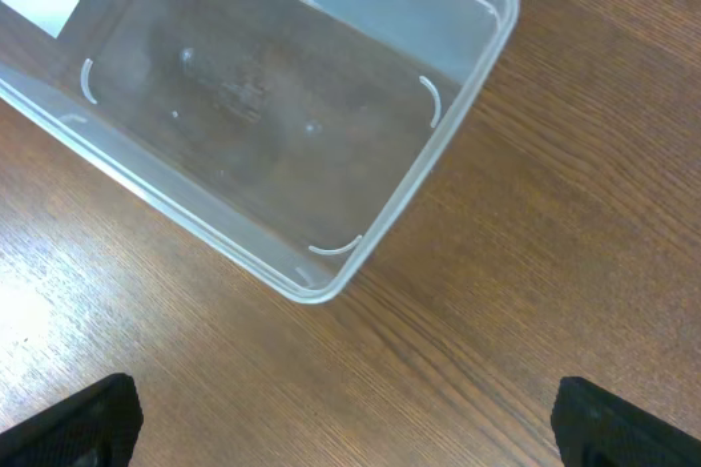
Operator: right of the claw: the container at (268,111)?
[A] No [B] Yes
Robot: A
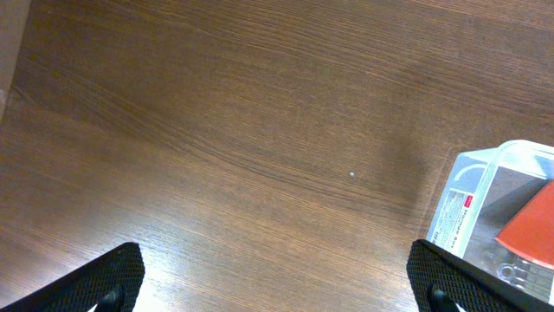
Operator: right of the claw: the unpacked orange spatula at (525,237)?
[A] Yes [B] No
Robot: A
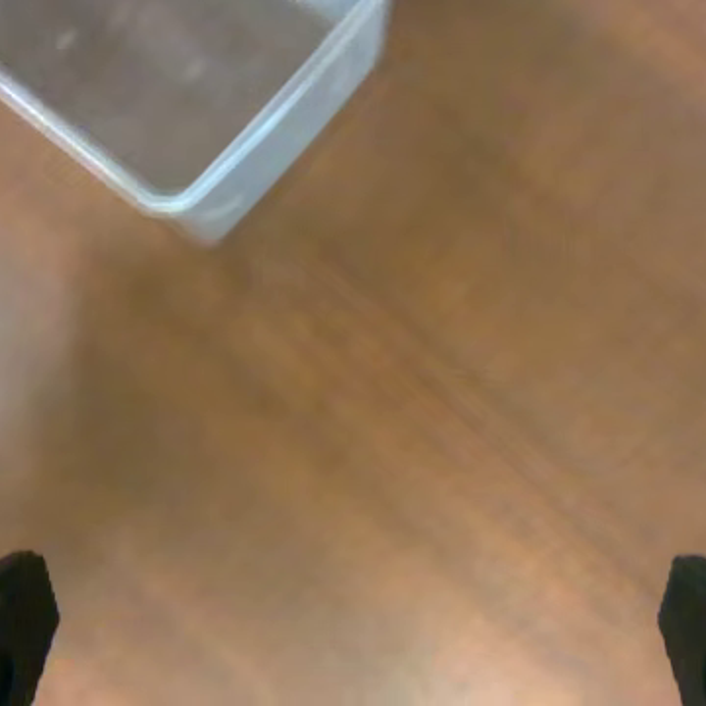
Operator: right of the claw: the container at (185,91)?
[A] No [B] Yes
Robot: A
